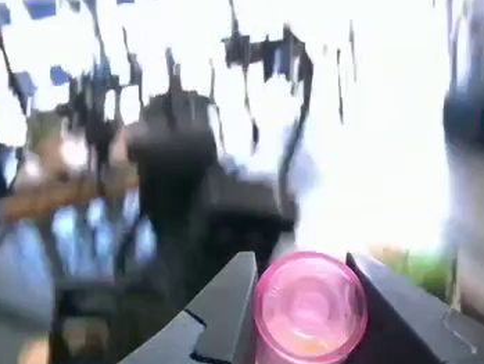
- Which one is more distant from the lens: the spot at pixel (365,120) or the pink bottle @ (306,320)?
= spot at pixel (365,120)
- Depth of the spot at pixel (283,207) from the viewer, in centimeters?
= 24.9
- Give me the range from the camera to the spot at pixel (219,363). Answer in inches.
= 2.4
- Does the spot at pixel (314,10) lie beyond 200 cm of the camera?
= yes
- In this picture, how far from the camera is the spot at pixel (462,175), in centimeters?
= 309.3
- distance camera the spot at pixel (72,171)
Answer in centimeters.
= 187.5
